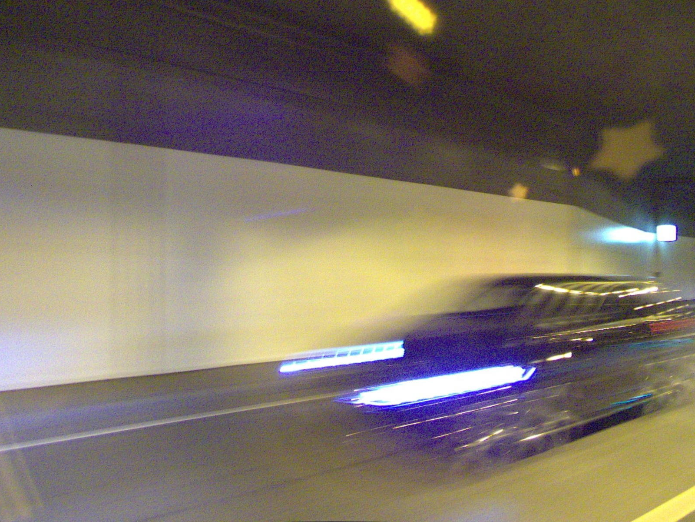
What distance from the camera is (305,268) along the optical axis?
6397 millimetres

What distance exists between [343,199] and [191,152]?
7.82ft

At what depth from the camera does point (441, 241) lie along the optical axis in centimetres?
797

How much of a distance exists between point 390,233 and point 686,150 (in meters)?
11.9

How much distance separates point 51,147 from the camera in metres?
4.73

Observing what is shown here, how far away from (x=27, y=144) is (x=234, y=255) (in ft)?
8.43

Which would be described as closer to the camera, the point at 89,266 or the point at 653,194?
the point at 89,266

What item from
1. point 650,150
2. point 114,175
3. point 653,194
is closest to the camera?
point 114,175

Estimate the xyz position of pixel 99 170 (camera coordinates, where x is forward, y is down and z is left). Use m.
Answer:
(4.94, -1.01, 2.89)

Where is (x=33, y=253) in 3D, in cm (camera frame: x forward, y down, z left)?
(463, -8, 345)

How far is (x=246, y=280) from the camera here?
19.4 ft

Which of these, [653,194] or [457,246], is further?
[653,194]

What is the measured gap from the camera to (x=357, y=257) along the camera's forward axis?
694 centimetres

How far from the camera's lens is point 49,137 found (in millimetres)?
4747

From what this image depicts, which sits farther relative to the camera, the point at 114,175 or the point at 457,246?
the point at 457,246

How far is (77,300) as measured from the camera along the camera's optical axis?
4.82 meters

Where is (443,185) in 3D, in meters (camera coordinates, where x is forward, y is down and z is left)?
(8.00, -1.35, -1.79)

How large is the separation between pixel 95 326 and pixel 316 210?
328 centimetres

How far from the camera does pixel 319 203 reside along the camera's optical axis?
21.5ft

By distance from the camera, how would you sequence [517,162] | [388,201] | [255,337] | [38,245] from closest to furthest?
1. [38,245]
2. [255,337]
3. [388,201]
4. [517,162]

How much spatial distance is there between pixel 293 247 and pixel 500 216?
187 inches

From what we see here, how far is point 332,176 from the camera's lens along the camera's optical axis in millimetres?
6713

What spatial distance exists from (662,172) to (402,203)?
581 inches
